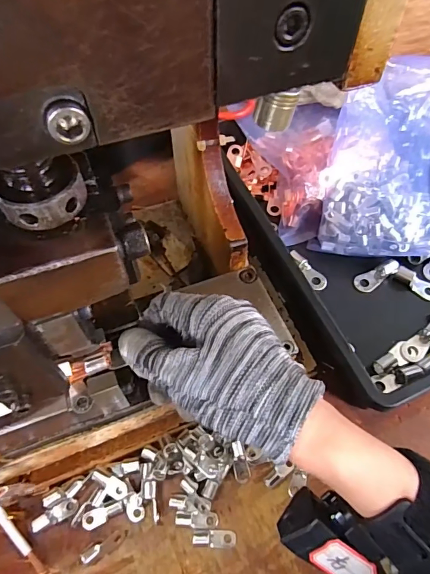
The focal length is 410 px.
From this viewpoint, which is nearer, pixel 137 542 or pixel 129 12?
pixel 129 12

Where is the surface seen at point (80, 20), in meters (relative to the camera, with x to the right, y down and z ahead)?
(-0.030, -0.060, 0.097)

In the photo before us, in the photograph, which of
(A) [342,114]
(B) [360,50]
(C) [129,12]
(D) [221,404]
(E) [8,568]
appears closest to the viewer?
(C) [129,12]

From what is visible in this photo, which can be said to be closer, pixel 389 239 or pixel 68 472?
pixel 68 472

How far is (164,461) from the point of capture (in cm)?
33.4

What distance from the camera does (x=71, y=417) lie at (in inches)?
10.09

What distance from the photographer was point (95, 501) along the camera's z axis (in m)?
0.323

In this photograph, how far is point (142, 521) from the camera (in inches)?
12.67

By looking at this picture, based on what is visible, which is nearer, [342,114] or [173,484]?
[173,484]

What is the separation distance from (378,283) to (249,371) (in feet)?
0.900

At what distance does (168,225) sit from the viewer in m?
0.465

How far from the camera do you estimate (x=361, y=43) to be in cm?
12.9

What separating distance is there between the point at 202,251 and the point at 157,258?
0.048m

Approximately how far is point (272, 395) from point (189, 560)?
186 mm

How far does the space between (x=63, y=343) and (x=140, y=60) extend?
124 millimetres

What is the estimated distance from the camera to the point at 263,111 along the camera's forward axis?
10.48 inches

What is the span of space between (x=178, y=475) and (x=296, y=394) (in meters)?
0.175

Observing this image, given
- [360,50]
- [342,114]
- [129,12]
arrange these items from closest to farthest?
[129,12] → [360,50] → [342,114]

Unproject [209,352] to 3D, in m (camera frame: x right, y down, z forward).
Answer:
(-0.002, 0.034, 0.215)

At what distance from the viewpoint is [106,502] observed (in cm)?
32.3

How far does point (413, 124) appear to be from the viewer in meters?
0.423

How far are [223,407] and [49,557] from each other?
0.214 meters

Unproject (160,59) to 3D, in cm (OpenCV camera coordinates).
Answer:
(-1.4, -6.0, 11.1)
